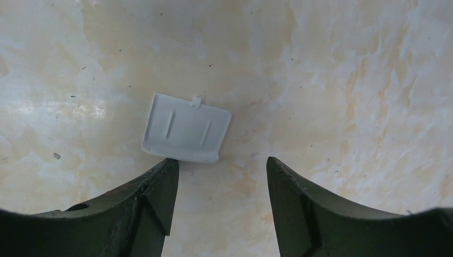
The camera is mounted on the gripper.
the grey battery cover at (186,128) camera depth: 6 inches.
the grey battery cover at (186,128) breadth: 2 inches.
